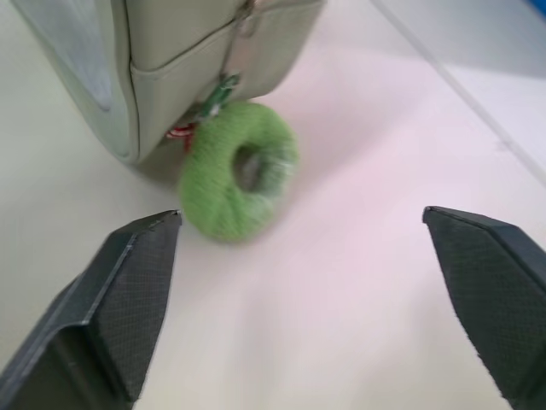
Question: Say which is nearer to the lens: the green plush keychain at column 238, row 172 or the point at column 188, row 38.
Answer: the point at column 188, row 38

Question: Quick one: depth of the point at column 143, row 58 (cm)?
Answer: I'd say 10.2 centimetres.

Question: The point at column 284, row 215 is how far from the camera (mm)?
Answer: Its depth is about 176 millimetres.

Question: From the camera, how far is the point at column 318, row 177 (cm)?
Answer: Depth: 19.0 centimetres.

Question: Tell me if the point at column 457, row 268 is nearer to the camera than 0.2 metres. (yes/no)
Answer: yes

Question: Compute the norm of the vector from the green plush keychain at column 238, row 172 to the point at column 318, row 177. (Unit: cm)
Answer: I'd say 4.6 centimetres.

